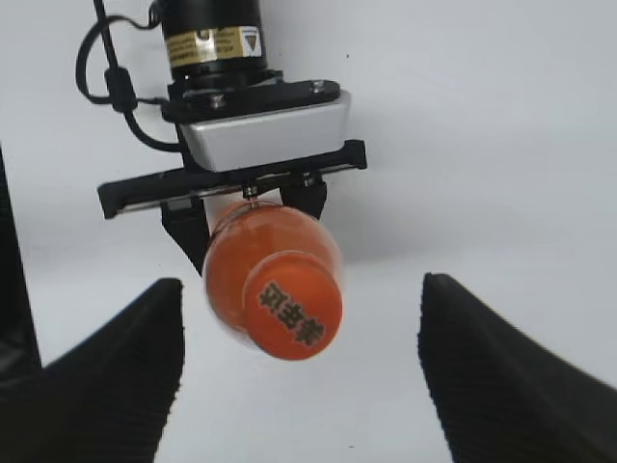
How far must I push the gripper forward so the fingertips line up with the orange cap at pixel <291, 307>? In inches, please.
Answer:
0.8 inches
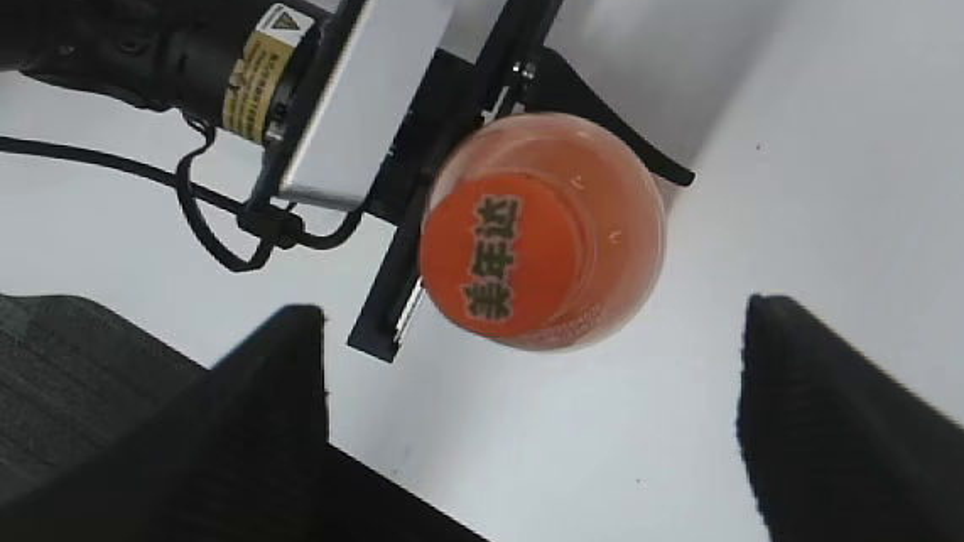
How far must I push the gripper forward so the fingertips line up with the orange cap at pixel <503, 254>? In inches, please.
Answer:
1.3 inches
